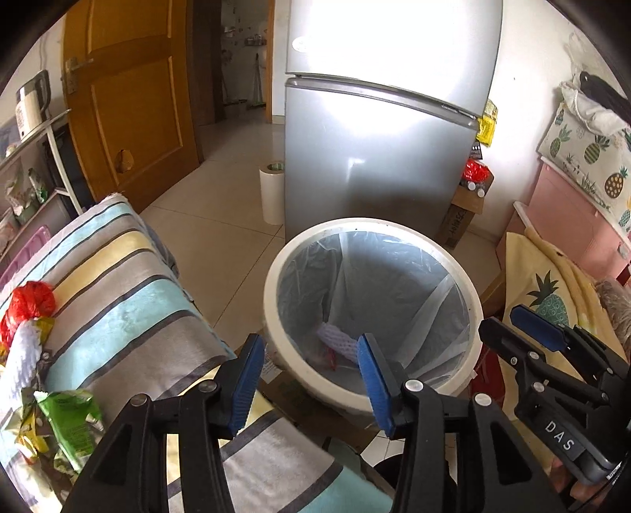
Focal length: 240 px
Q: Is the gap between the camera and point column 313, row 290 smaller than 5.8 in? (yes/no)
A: no
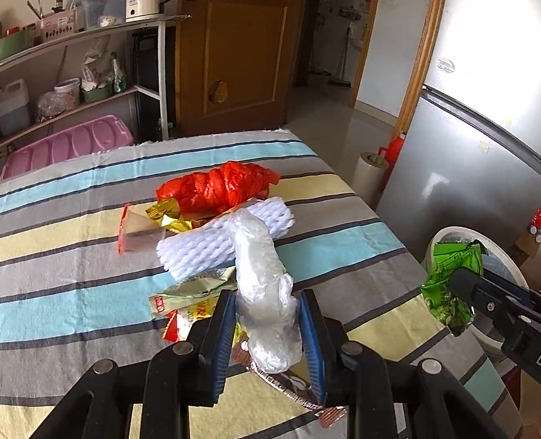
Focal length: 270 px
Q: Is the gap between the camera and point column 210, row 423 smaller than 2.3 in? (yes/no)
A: no
